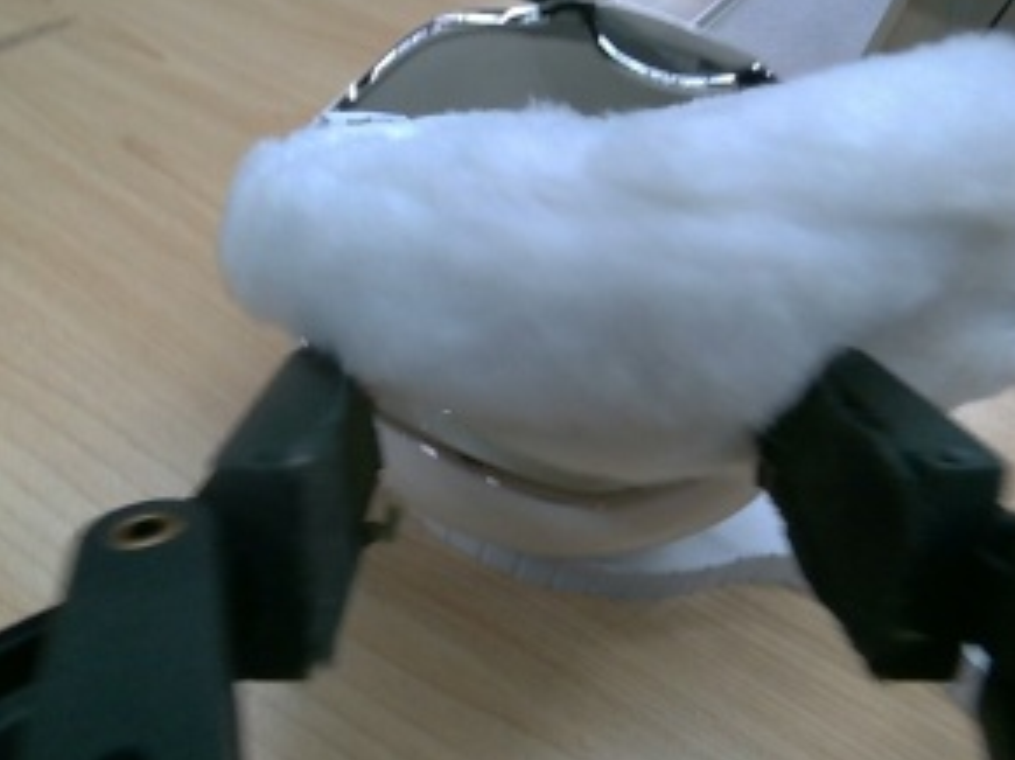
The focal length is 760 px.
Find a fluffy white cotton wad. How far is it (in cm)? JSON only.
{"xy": [677, 250], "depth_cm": 8.2}
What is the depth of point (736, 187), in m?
0.081
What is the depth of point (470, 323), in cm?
8.5
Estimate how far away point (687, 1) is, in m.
2.092
